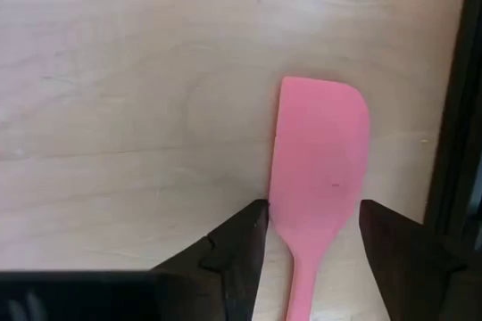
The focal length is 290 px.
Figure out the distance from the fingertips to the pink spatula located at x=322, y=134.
Around 3.0 cm to the pink spatula located at x=322, y=134.
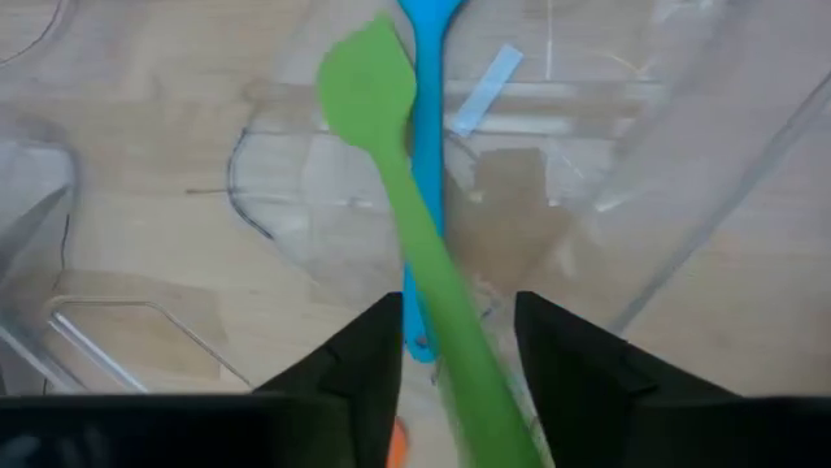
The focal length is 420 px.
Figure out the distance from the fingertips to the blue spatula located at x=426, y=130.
Around 9.1 cm to the blue spatula located at x=426, y=130.
